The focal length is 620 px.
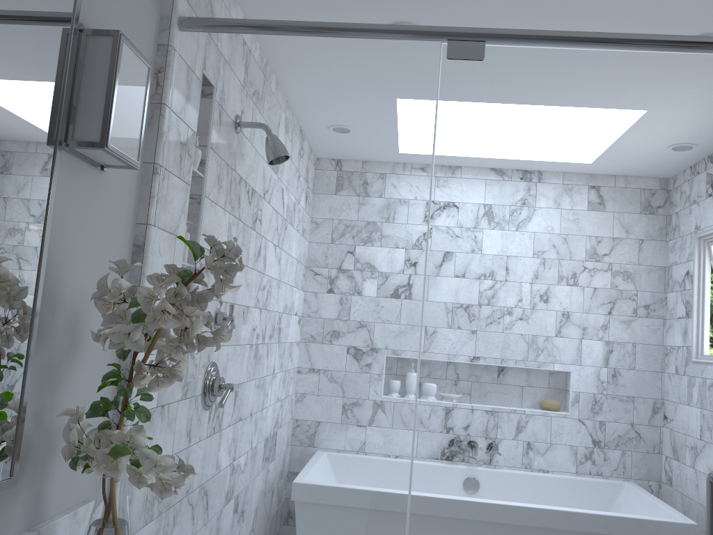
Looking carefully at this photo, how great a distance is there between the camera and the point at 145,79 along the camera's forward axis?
4.59 ft

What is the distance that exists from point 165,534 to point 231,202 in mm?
2757

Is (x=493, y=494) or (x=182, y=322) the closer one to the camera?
(x=182, y=322)

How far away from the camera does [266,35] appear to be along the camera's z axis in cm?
615

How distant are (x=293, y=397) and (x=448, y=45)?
4.63 metres

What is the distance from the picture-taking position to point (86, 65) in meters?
1.27

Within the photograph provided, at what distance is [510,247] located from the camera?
6.21 m

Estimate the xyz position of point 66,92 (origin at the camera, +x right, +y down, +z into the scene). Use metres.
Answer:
(-0.56, -0.34, 1.20)

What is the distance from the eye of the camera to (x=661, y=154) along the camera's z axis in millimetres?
6044

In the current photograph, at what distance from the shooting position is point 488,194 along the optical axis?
6531 mm

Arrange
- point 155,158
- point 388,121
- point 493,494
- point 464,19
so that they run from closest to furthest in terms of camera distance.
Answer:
point 155,158, point 464,19, point 493,494, point 388,121

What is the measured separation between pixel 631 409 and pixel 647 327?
0.81 metres

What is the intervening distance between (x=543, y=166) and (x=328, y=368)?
3064mm

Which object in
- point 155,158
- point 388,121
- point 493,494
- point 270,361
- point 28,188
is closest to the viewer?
point 28,188

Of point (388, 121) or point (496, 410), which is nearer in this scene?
point (496, 410)

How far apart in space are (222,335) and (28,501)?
19.8 inches

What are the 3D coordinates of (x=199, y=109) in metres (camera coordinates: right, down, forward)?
(-1.43, -1.45, 5.64)

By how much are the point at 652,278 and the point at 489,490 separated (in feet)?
8.43

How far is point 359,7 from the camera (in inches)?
84.5

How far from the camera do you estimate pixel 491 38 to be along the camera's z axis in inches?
63.1

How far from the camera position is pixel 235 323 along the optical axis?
5.05m

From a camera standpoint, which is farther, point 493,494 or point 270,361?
point 270,361

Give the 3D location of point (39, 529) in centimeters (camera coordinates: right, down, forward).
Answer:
(-63, 52, 123)
